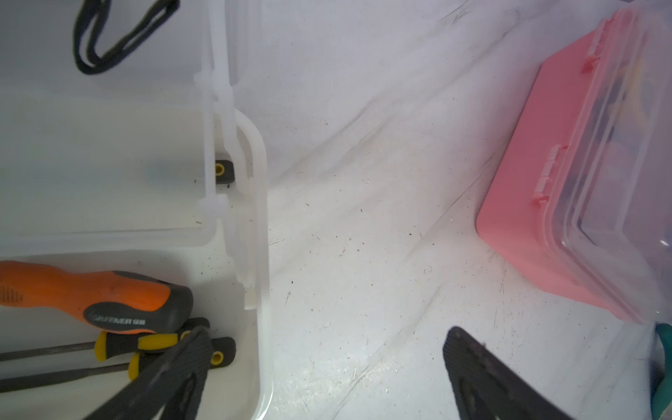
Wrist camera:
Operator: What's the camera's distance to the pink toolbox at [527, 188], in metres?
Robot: 0.217 m.
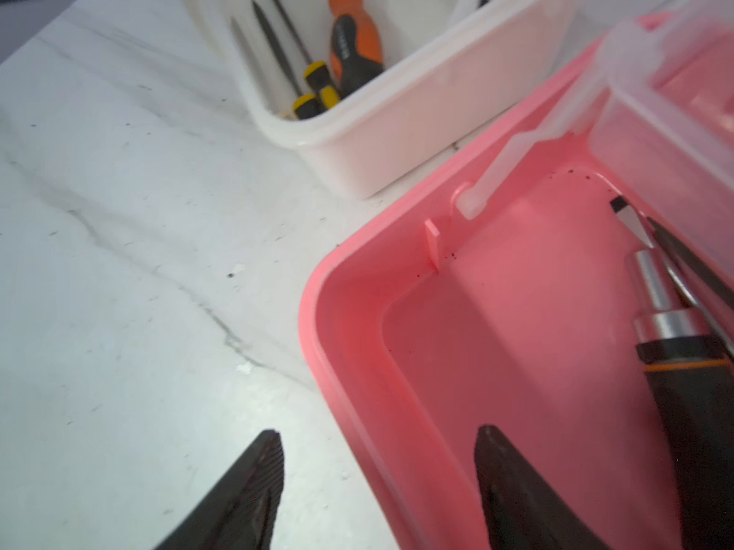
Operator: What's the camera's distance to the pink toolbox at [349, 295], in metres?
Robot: 0.139 m.
